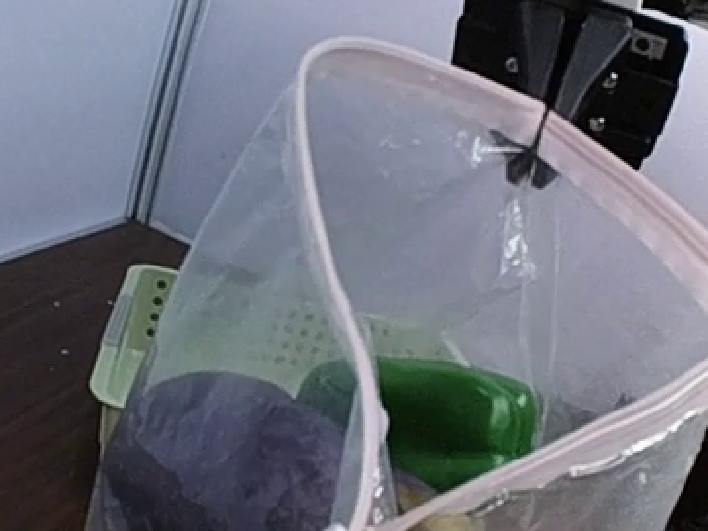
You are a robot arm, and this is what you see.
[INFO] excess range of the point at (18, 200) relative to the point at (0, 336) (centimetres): 15.4
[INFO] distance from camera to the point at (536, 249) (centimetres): 21.3
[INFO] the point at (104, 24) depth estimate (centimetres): 69.8
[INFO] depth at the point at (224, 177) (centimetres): 88.0
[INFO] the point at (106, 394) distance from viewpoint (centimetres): 36.8
